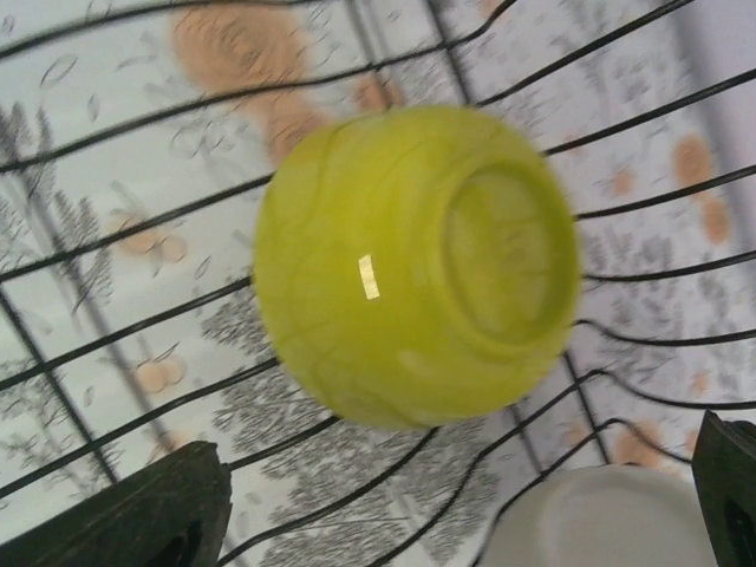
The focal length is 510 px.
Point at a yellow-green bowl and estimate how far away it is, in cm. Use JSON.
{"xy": [417, 266], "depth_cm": 12.7}
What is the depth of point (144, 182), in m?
0.170
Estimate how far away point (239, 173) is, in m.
0.185
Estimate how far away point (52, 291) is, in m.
0.157
